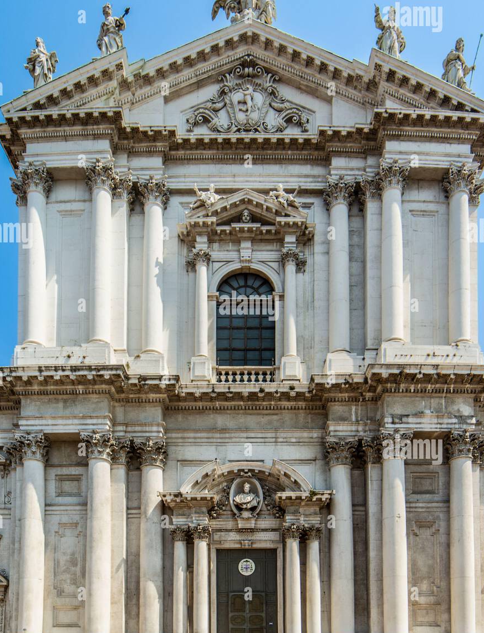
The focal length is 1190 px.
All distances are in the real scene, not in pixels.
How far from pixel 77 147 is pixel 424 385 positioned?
1377cm

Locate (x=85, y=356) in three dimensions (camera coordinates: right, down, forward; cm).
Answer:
(-490, 125, 3733)

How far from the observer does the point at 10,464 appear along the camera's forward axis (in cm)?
3852

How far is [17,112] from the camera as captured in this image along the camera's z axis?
39.4 m

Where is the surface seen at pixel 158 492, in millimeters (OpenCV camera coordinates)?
(-2616, 5509, 37135)

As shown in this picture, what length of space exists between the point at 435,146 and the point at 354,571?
1411 cm

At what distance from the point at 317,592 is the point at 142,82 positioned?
1792 centimetres

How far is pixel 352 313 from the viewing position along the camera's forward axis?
129ft

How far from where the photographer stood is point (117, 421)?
123 ft

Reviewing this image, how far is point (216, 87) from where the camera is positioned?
4124 centimetres

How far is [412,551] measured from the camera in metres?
36.5

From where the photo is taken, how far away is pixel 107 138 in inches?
1553

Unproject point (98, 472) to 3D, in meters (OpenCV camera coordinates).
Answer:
(-4.39, 4.78, 36.37)

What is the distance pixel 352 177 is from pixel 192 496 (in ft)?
38.9

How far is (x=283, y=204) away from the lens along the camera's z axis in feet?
130

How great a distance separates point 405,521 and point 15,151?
17945 millimetres

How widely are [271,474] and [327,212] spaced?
9.06 m

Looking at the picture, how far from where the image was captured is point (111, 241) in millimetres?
39122
